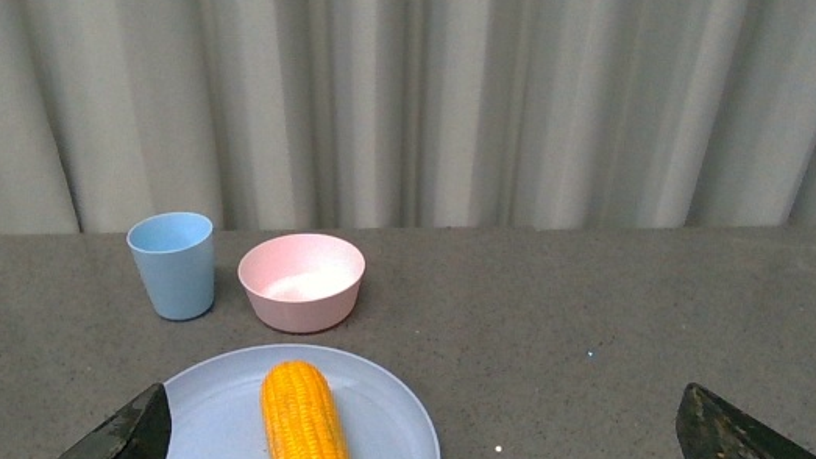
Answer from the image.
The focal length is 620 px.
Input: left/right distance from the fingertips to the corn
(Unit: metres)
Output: Approximately 0.041m to the left.
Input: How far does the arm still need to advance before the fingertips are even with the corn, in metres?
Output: The corn: 0.200m.
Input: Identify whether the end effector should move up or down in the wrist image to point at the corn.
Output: The answer is down.
